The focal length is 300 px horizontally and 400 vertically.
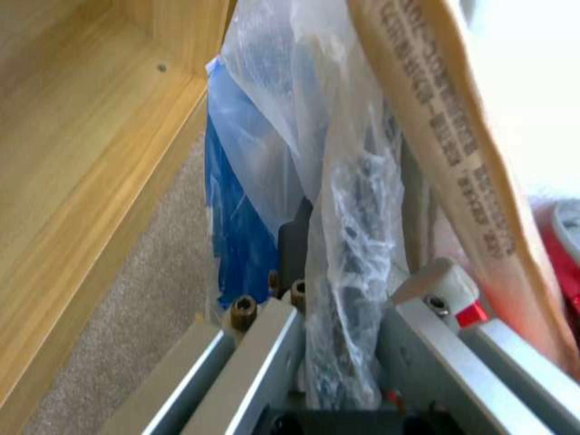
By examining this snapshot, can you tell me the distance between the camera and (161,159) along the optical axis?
0.42 metres

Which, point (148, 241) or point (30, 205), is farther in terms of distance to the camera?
point (148, 241)

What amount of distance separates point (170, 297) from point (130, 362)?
8.2 cm

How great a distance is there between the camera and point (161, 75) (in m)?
0.47

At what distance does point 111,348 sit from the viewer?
38.7 cm

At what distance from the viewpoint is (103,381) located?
372 millimetres

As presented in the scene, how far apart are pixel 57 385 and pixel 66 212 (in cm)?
15.8

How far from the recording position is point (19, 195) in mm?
331

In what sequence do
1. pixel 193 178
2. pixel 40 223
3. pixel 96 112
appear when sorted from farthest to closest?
pixel 193 178 > pixel 96 112 > pixel 40 223

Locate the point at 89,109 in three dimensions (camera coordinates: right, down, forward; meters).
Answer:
(-0.275, -0.116, 0.403)

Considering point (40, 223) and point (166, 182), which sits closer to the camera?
point (40, 223)

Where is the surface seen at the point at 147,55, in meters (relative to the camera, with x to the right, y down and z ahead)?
(-0.229, -0.202, 0.475)

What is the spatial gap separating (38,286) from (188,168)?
0.27 meters

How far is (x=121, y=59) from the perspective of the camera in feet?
1.49

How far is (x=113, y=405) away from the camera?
365 mm

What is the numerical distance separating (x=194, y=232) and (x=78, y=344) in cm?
19.2

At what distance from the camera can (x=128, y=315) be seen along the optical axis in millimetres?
409

